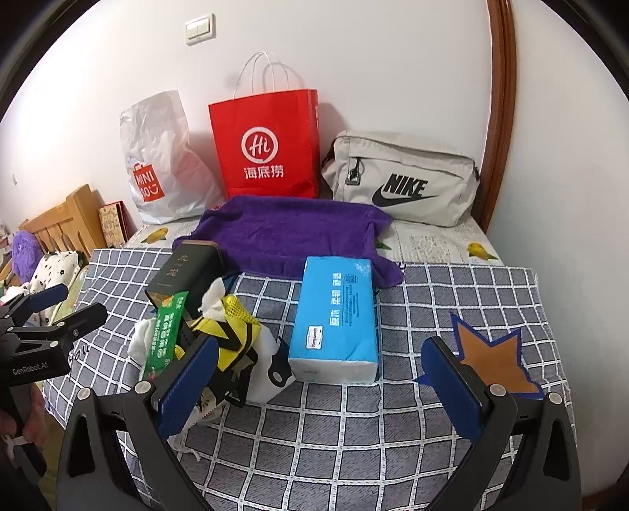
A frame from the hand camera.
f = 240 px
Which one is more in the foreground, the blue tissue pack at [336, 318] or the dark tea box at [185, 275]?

the blue tissue pack

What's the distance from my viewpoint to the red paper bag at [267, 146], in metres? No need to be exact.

0.47 m

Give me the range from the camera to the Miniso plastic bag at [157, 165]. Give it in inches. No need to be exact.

16 in

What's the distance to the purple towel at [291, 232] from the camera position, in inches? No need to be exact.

19 in

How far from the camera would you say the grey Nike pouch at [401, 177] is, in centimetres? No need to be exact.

46 cm

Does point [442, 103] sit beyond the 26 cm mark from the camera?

yep

